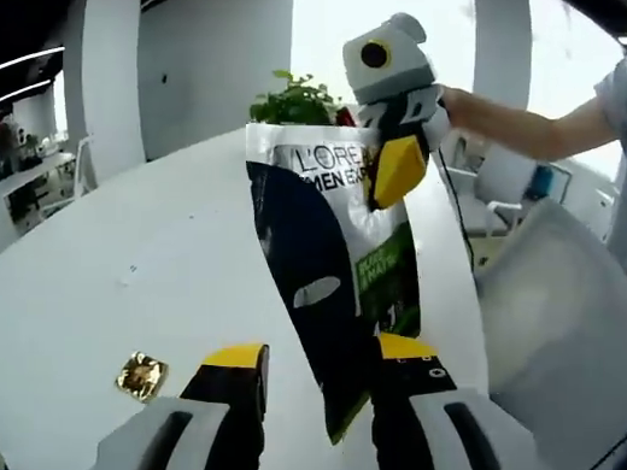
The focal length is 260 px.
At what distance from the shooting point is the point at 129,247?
439 millimetres

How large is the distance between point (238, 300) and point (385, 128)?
30.4 cm

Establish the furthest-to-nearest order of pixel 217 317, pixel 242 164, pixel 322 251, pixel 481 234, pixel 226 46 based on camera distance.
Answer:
pixel 226 46 > pixel 481 234 > pixel 242 164 > pixel 217 317 > pixel 322 251

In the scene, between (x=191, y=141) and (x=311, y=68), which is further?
(x=191, y=141)

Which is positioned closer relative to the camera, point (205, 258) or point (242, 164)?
point (205, 258)

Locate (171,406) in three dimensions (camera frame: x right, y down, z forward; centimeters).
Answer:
(-4.2, 5.2, 5.5)

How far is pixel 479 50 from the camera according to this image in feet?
4.917

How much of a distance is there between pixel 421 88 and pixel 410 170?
0.102m

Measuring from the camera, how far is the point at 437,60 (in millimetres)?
1752

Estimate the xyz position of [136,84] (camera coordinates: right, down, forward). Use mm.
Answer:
(-1977, -1642, 1967)

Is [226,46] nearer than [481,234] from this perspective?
No

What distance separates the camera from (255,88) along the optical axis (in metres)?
2.335

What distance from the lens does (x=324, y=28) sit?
1.879 metres

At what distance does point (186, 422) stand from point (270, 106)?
41.13 inches

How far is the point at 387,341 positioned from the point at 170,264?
426mm

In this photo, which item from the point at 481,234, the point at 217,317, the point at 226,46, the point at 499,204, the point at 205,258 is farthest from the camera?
the point at 226,46

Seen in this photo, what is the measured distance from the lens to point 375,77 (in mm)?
184

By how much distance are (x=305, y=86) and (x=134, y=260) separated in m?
0.901

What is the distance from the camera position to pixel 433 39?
5.394ft

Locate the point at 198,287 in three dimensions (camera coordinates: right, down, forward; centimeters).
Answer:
(-18.3, 8.6, 37.3)

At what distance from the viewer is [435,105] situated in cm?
15.1

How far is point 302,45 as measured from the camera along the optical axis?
2.024m

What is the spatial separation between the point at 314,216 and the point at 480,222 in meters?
1.574
